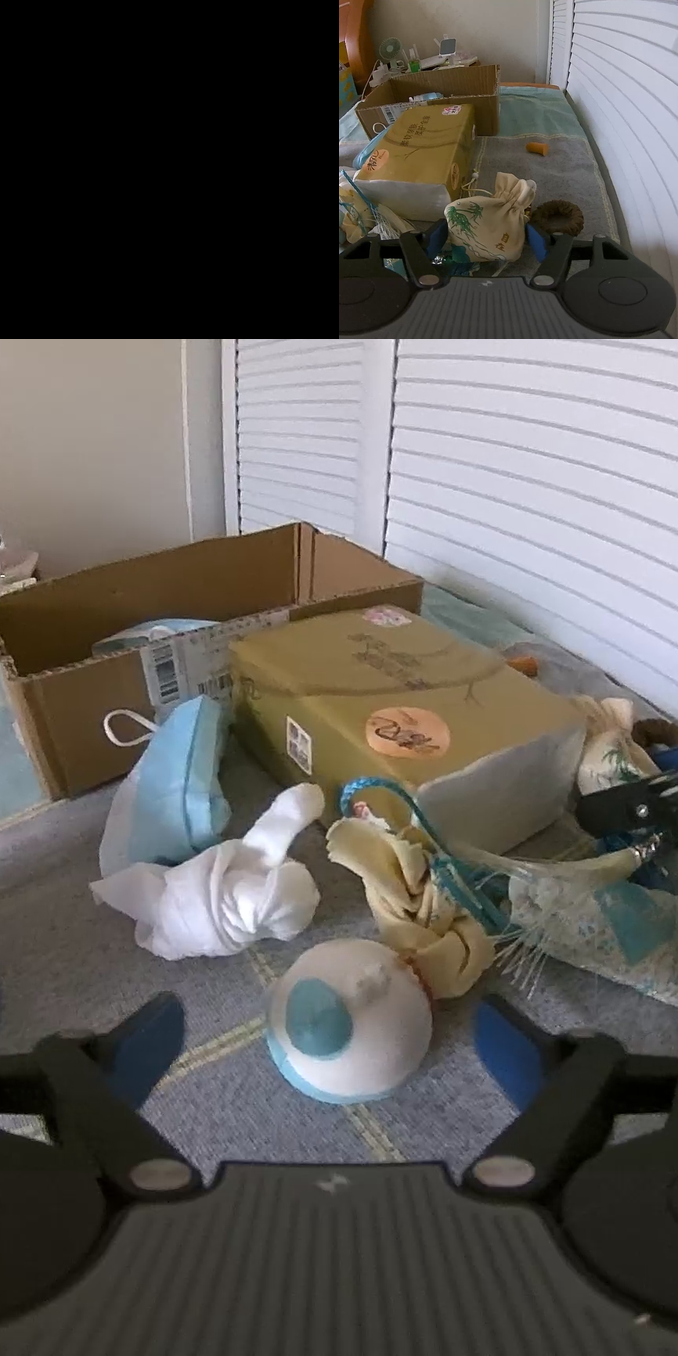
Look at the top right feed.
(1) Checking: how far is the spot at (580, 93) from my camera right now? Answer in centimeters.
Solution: approximately 34.6 centimeters
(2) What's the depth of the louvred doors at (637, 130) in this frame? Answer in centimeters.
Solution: approximately 17.3 centimeters
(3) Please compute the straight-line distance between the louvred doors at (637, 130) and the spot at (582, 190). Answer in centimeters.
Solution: approximately 9.2 centimeters
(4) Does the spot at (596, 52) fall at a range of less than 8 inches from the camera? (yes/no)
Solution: no
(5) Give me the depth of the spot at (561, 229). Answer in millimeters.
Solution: approximately 154 millimeters
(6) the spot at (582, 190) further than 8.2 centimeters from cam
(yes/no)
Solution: yes
